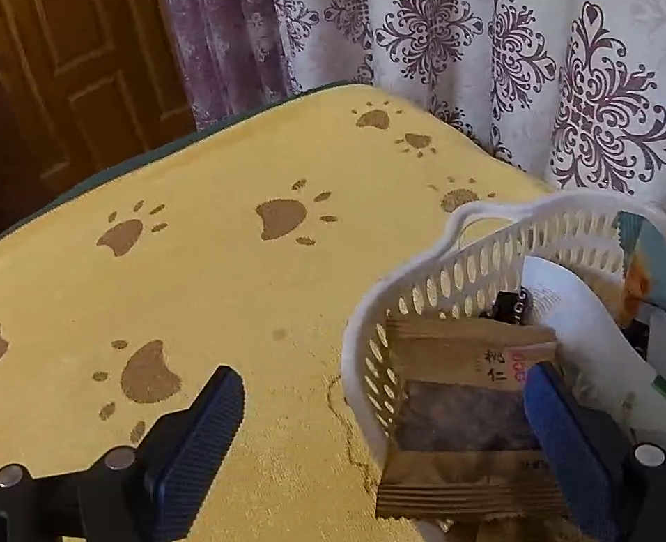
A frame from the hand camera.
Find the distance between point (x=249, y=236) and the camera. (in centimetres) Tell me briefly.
From the lens, point (x=249, y=236) is about 29.7 cm away.
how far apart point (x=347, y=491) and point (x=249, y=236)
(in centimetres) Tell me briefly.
The direct distance between point (x=347, y=491) and point (x=249, y=236) works out to 18.4 cm.
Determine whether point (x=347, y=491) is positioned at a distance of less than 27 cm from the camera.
yes
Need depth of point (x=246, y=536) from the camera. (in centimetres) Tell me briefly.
Seen from the camera, point (x=246, y=536) lies at a depth of 16.5 cm.
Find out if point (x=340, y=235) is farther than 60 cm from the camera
no
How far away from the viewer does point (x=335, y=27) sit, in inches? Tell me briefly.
In this image, the depth of point (x=335, y=27) is roughly 21.3 in.
